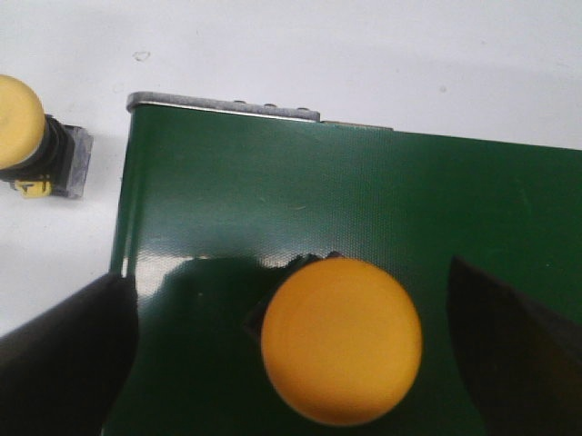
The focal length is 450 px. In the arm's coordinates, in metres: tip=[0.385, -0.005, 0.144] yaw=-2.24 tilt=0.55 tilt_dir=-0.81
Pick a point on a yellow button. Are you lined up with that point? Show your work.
Yellow button: at (342, 336)
Where the gripper would land: (290, 326)
Gap right in the picture ~ 0.009 m
Gap up in the picture ~ 0.000 m
Picture right, in the arm's axes = (cos(yaw), sin(yaw)) = (cos(-2.24), sin(-2.24)) = (-0.620, -0.784)
Picture up, in the arm's axes = (-sin(yaw), cos(yaw)) = (0.784, -0.620)
Move = gap right * picture right + gap up * picture up = 0.009 * (-0.620, -0.784) + 0.000 * (0.784, -0.620) = (-0.006, -0.007) m
Target = tip + move = (0.385, -0.005) + (-0.006, -0.007) = (0.379, -0.012) m
Length of the move = sqrt((-0.006)**2 + (-0.007)**2) = 0.009 m
Lined up (within 0.02 m)? 0.009 < 0.02, so yes
